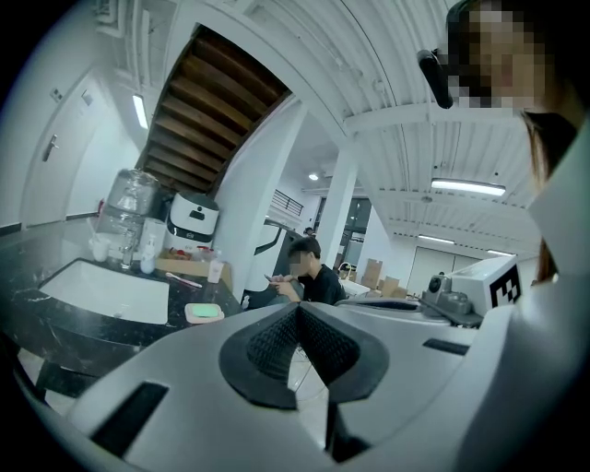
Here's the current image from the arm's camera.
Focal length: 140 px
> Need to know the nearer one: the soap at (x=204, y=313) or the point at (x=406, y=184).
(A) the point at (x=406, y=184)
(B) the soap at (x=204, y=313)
B
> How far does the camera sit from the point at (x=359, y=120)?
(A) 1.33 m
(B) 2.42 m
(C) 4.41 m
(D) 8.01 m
A
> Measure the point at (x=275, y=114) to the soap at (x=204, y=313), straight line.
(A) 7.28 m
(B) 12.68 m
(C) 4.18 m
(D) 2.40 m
D
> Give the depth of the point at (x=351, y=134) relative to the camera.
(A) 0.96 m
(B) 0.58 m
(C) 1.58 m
C
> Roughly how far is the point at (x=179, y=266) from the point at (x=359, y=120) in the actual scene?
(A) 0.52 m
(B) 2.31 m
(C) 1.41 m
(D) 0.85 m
B
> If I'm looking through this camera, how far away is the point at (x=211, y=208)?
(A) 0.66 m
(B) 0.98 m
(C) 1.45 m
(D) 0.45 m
C
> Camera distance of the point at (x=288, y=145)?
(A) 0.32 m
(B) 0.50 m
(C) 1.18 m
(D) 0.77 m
C
